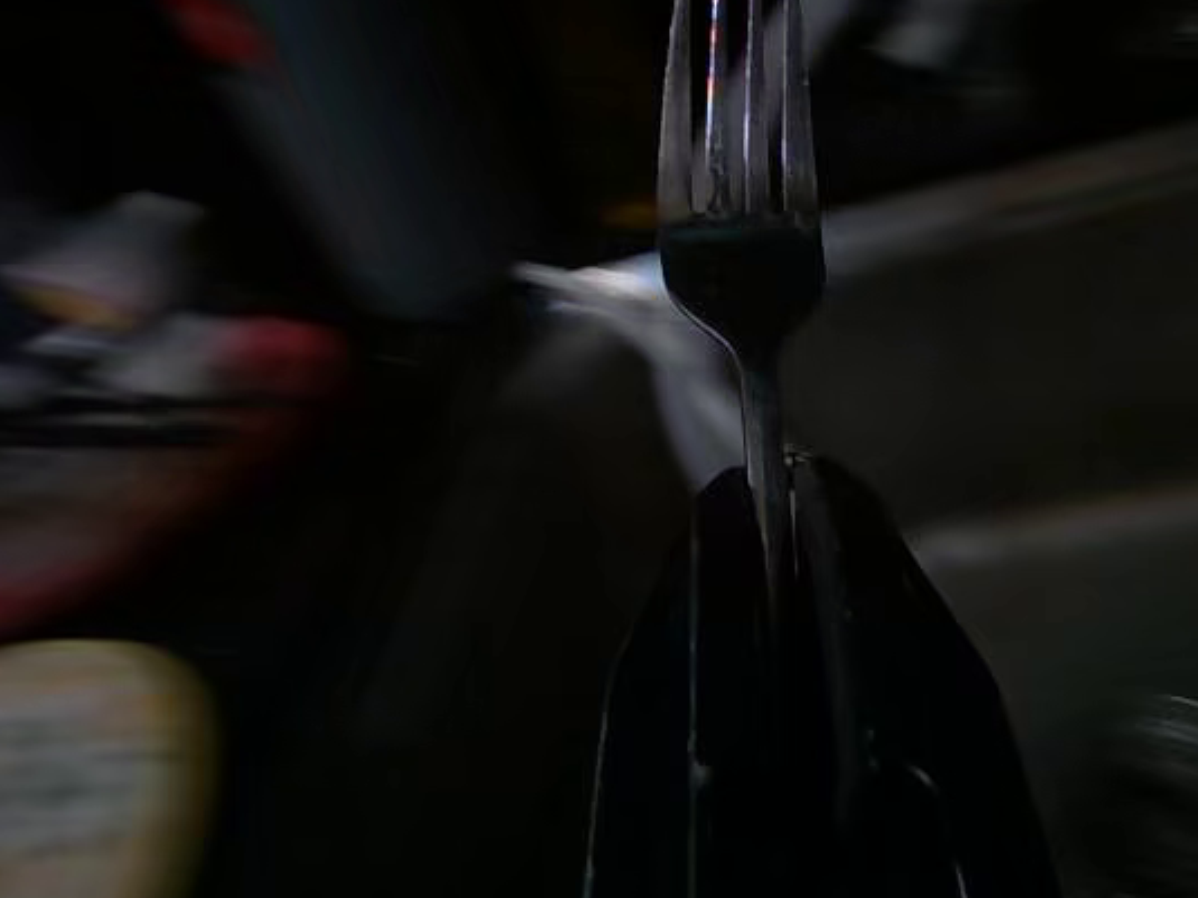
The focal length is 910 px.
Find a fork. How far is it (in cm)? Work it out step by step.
Location: (742, 258)
Endpoints: (672, 295), (818, 295)
Apparent size = 818 − 672 = 146 px
Actual size ≈ 2.0 cm
Distance = focal length × actual size ÷ apparent size = 910 × 2.0 ÷ 146 = 12.5 cm
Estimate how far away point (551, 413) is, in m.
0.42
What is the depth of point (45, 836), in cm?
23.9
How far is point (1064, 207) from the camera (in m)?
0.41
